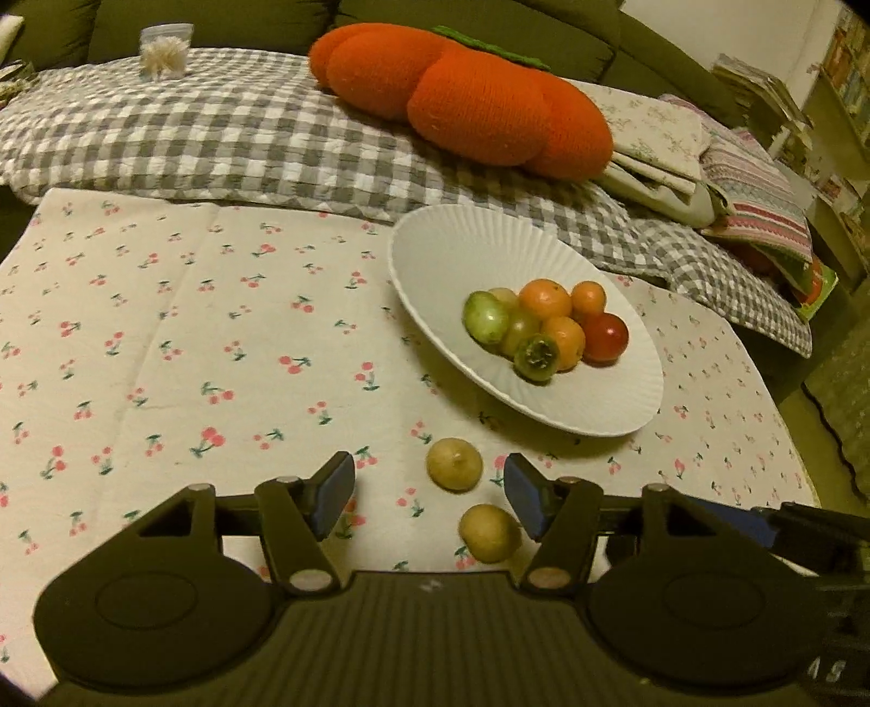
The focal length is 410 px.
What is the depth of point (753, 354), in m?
0.548
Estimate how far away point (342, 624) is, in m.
0.050
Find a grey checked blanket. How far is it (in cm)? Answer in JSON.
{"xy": [249, 128], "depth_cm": 27.3}
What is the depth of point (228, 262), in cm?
24.5
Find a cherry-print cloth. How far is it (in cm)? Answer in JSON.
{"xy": [173, 347], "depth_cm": 19.0}
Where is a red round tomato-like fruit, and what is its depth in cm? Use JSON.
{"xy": [605, 332], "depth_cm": 25.0}
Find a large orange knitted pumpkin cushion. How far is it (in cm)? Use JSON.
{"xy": [488, 109], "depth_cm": 28.4}
